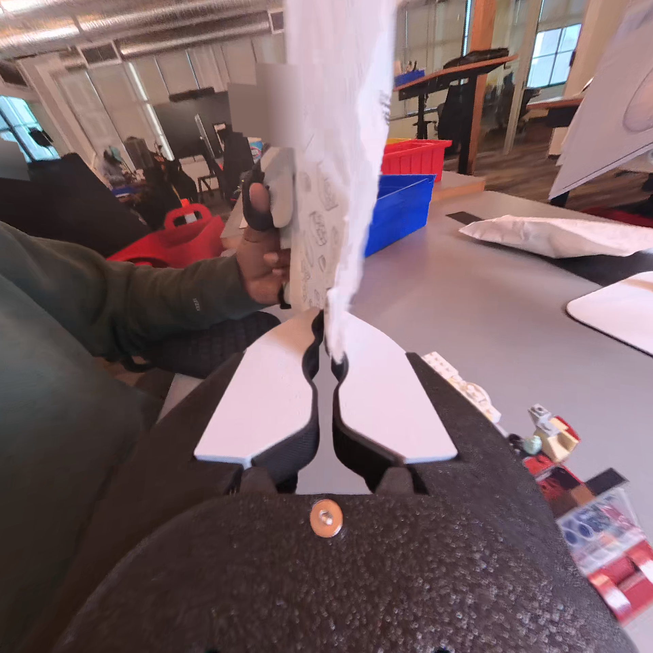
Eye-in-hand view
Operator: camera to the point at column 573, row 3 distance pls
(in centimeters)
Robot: 389.6 centimeters
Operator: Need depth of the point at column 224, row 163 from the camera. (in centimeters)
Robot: 303.8 centimeters
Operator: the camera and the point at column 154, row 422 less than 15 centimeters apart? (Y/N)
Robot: N
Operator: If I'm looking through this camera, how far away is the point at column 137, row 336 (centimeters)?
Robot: 36.8 centimeters
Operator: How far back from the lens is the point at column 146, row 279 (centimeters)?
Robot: 35.7 centimeters
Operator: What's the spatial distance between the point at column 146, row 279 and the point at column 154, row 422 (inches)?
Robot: 7.2 inches
